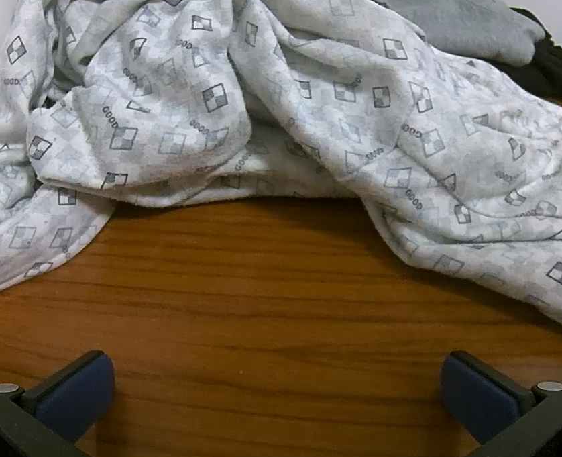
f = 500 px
Estimate the true distance between pixel (198,45) and pixel (177,396). Reply in plain English. Answer: Straight line: 14.2 cm.
Camera distance of pixel (177,396)? Reply in plain English. Answer: It's about 16.0 cm away.
Pixel (84,424) vs pixel (198,45), which is nearer the lens? Reply in plain English. Answer: That would be pixel (84,424).
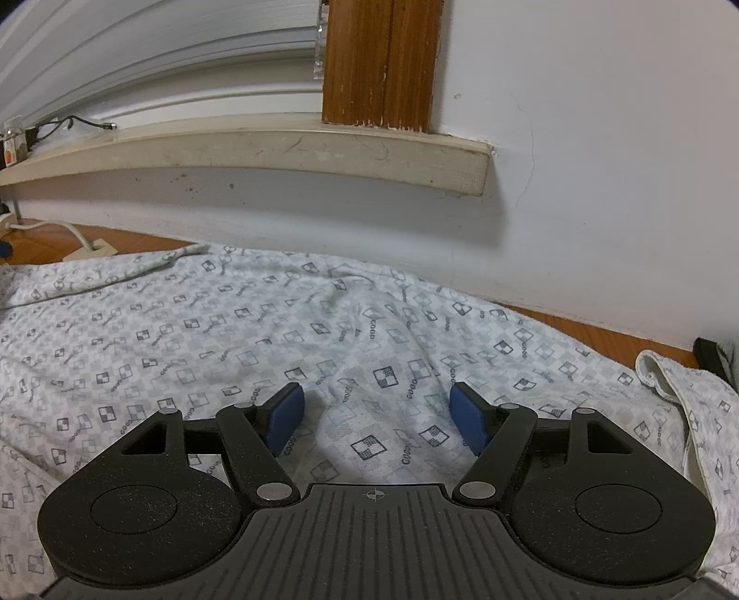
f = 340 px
Estimate the true distance between pixel (337,507) and pixel (572,309). Reply in plain English. Answer: Straight line: 24.9 cm.
Camera distance of pixel (433,408)? Reply in plain English. Answer: It's about 15.0 cm away.
Pixel (337,507) vs pixel (457,341), which is nearer the lens? Reply in plain English. Answer: That would be pixel (337,507).
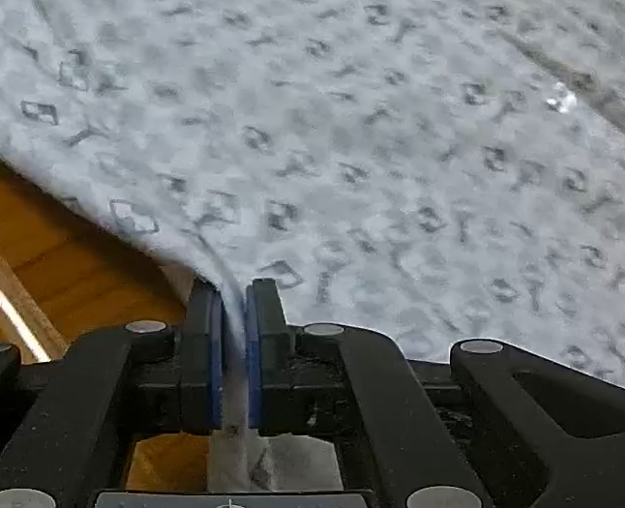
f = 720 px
Estimate the true distance between pixel (58,200) and pixel (520,88). Reply in plain English. Answer: Straight line: 21.5 cm.
Camera distance of pixel (476,403)? Reply in plain English. Answer: It's about 9.0 cm away.
Pixel (46,346) vs pixel (520,88), which is nearer the lens? Reply in plain English. Answer: That would be pixel (46,346).
